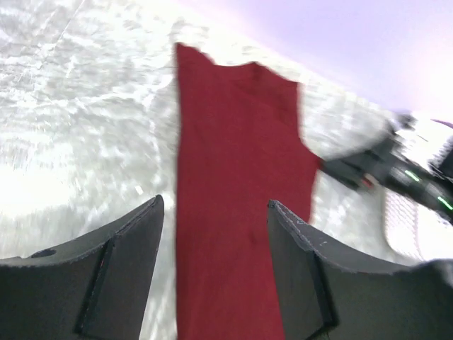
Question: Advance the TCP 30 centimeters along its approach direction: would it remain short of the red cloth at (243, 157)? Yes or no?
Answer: no

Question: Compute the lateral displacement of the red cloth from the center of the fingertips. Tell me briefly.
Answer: 3.0 centimeters to the right or so.

